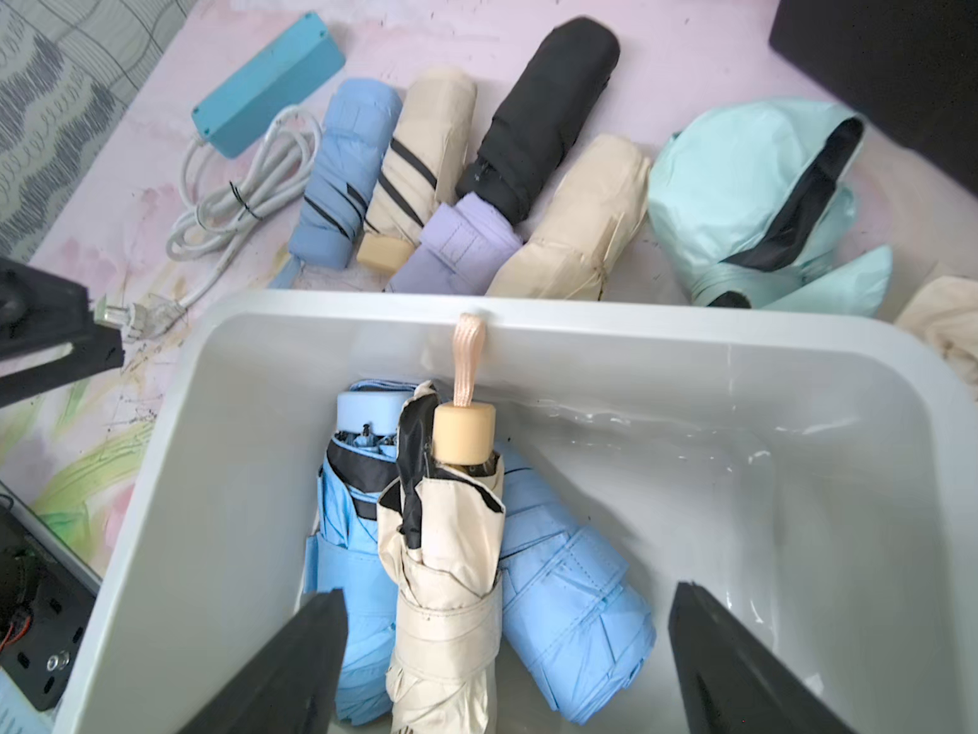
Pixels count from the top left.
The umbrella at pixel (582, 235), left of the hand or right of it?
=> Right.
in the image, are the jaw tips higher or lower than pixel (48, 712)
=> Higher.
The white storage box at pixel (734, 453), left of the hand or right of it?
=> Right.
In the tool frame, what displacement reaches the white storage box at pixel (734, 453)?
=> 13.8 cm right / 6.9 cm down / 14.7 cm forward.
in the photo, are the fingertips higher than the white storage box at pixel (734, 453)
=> No.
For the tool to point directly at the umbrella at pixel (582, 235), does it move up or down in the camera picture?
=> Up.
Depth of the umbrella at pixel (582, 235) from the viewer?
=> 25.7 cm.
